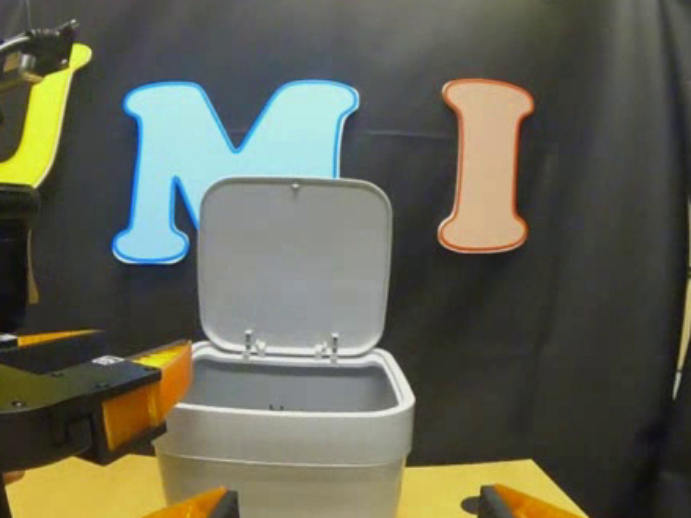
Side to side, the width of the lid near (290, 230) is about 188 millimeters.
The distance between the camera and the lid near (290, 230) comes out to 465 millimeters.
